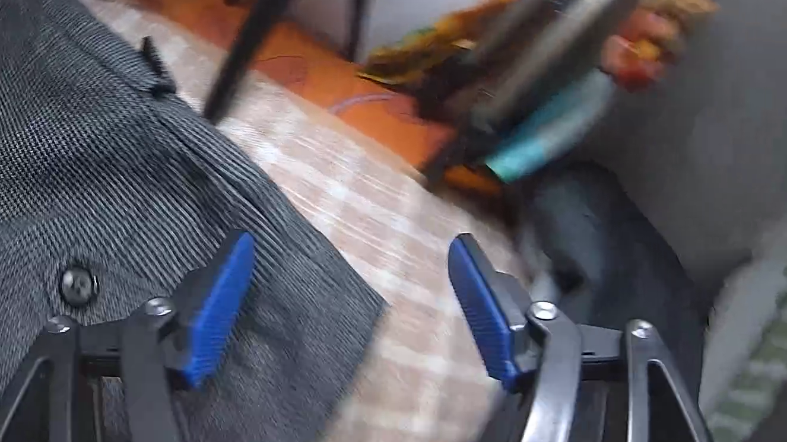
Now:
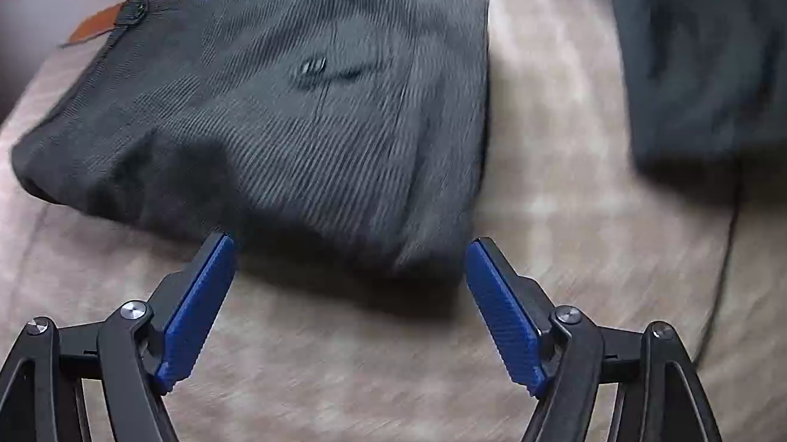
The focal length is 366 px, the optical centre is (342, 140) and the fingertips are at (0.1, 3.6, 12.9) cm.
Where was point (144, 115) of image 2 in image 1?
out of view
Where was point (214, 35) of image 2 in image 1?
[18, 75]
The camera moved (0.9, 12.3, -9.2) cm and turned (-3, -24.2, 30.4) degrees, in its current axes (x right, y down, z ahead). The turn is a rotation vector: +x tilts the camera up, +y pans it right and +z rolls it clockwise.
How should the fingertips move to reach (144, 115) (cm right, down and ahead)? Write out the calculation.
Same point in image 1: out of view, so can't triangulate
Depth by eye ≈ 23.8 cm
Right of the camera ≈ -14.4 cm
Down from the camera ≈ -1.8 cm
From the fingertips = (right, down, depth) - fingertips = (-14.4, -1.8, 23.8) - (0.1, 3.6, 12.9) = (-14.5, -5.4, 10.9) cm
Between the fingers? no
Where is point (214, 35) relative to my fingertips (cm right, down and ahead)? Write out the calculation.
Same point in image 1: (18, 75)
Lens distortion: too large to triangulate
Depth by eye ≈ 27.4 cm
Right of the camera ≈ -10.3 cm
Down from the camera ≈ -8.5 cm
From the fingertips = (right, down, depth) - fingertips = (-10.3, -8.5, 27.4) - (0.1, 3.6, 12.9) = (-10.4, -12.1, 14.5) cm
Between the fingers? no
